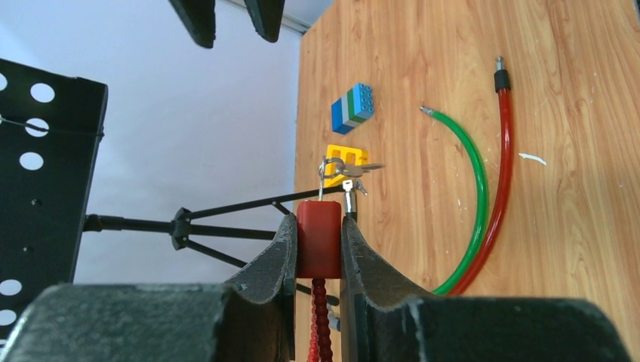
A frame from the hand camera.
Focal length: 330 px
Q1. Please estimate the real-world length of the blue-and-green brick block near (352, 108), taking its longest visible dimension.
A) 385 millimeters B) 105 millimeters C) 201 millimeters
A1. B

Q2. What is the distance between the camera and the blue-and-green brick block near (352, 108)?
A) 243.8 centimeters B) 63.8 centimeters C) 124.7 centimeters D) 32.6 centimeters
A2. B

